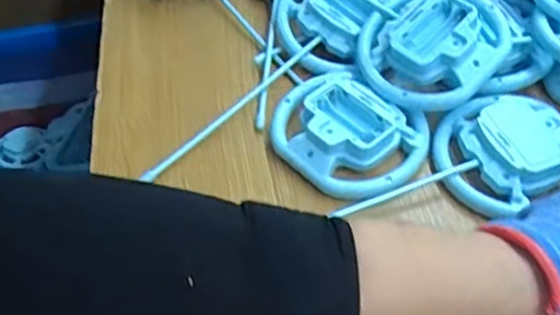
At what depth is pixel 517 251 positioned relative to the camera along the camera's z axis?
0.816ft

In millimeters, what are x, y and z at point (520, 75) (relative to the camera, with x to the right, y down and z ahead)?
(183, -63, 466)

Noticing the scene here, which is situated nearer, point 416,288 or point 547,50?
point 416,288

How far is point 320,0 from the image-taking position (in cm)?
50.4

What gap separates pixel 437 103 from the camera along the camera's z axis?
1.414 feet

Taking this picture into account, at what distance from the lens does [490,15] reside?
462mm

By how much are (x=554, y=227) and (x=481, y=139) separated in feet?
0.53

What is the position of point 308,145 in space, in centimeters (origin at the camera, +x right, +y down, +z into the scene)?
(1.9, -0.8, 41.6)

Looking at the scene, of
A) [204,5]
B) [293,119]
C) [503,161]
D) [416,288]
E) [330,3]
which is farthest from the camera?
[204,5]

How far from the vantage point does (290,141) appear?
42.5 cm

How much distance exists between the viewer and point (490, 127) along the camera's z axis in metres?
0.41

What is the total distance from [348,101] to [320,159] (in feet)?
0.17

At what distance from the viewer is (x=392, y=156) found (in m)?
0.42

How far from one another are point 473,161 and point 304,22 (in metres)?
0.18

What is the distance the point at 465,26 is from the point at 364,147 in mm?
120

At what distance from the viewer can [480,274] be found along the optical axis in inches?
9.15

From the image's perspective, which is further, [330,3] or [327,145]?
[330,3]

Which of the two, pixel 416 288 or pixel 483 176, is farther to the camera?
pixel 483 176

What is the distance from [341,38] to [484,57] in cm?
11.3

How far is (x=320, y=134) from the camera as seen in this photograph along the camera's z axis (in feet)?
1.36

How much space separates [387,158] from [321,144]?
0.05 m

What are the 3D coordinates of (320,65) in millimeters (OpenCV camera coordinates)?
(32, -71, 484)

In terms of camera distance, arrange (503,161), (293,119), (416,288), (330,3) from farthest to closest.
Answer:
(330,3) → (293,119) → (503,161) → (416,288)
